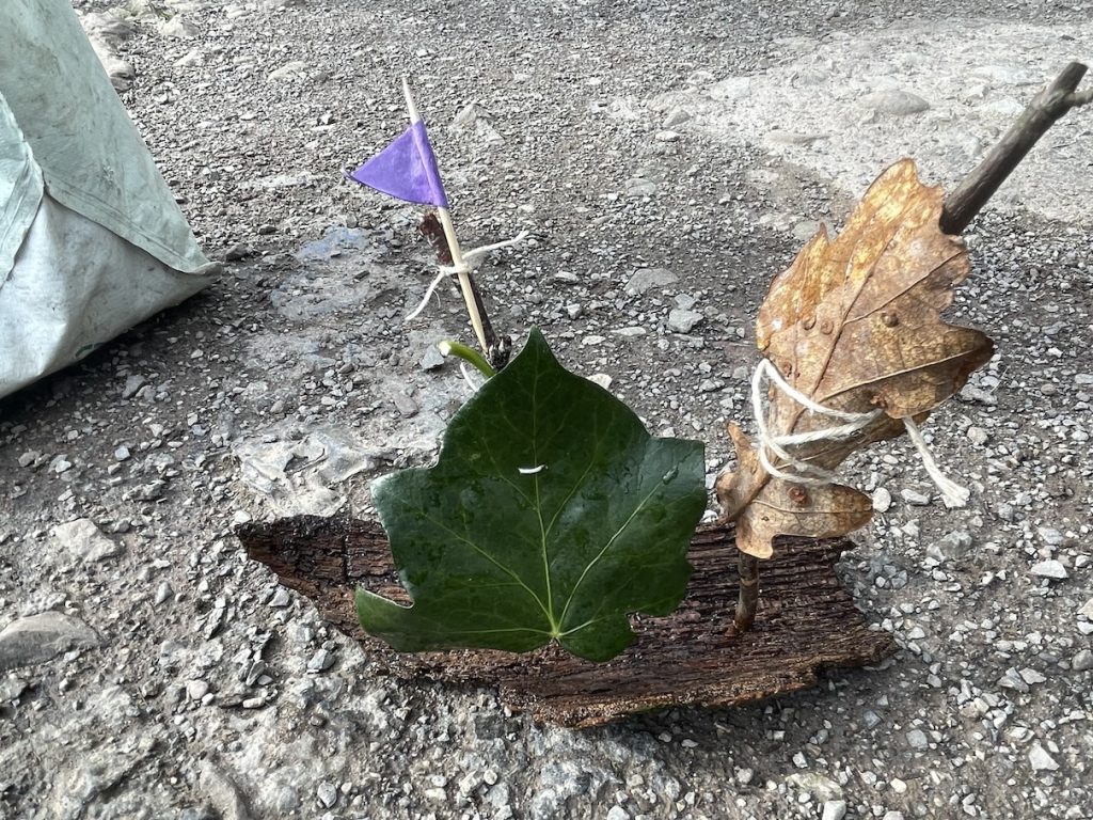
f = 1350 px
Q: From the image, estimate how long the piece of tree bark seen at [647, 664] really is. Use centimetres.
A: About 20.5 centimetres.
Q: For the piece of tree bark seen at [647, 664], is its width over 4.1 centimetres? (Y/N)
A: Y.
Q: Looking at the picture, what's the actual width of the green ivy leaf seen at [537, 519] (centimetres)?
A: About 10.1 centimetres.
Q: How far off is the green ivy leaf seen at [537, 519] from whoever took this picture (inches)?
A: About 14.1 inches.
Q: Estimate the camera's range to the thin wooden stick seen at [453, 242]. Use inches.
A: About 13.7 inches.
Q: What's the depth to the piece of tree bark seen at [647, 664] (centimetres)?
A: About 41.6 centimetres.
